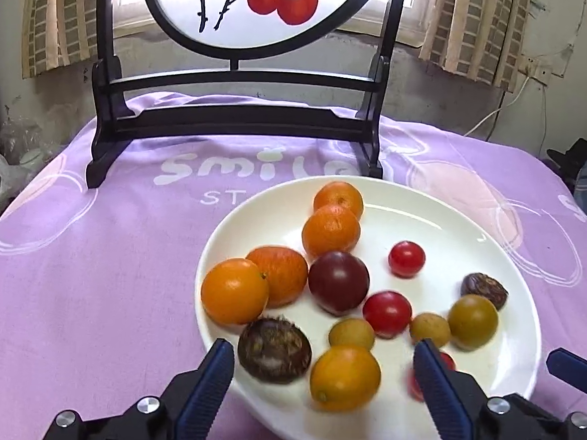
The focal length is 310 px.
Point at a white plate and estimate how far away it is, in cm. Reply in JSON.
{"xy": [428, 433], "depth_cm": 15.7}
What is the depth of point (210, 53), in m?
0.278
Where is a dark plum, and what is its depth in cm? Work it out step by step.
Location: (338, 282)
Opposite edges: (324, 254), (355, 309)
Size in pixels = sqrt((355 - 324)^2 + (309 - 254)^2) = 63 px
True size ≈ 4.0 cm
Depth = focal length * true size / size in pixels = 310 * 4.0 / 63 = 19.7 cm
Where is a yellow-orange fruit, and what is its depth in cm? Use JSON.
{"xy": [345, 378], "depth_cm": 14.5}
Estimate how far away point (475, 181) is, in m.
0.377
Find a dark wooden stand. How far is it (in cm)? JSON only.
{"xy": [237, 122], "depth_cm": 34.0}
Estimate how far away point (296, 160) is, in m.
0.352
